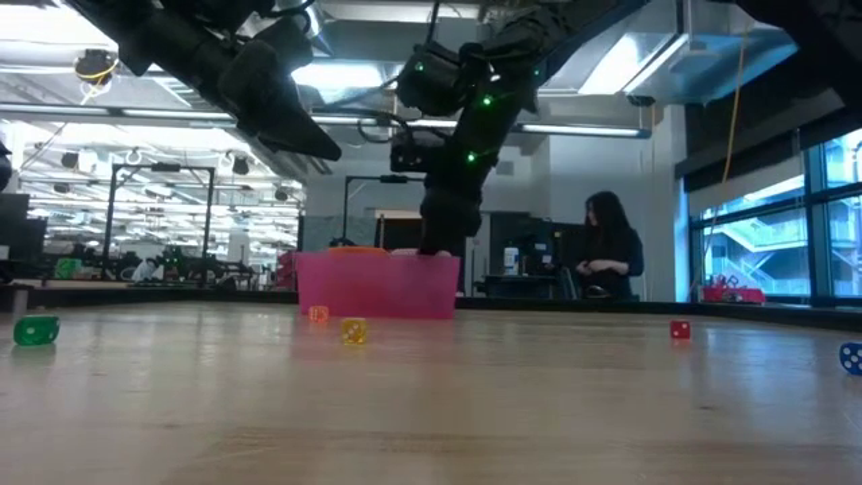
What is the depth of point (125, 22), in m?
0.412
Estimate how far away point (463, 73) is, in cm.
47.1
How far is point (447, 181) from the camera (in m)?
0.484
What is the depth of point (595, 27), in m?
0.460
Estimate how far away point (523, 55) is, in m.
0.441
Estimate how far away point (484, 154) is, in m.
0.470
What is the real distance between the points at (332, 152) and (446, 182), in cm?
12.7
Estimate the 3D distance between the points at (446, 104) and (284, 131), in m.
0.175
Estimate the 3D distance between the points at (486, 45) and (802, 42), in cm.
30.5
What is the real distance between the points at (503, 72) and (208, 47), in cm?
29.3
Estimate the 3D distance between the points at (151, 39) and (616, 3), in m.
0.446
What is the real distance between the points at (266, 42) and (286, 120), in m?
0.084
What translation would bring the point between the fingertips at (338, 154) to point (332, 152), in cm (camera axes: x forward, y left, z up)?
-1.1, 0.5, -0.1
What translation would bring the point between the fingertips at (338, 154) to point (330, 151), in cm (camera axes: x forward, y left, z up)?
-1.1, 0.6, 0.0
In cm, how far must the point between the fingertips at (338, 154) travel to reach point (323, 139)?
2.2
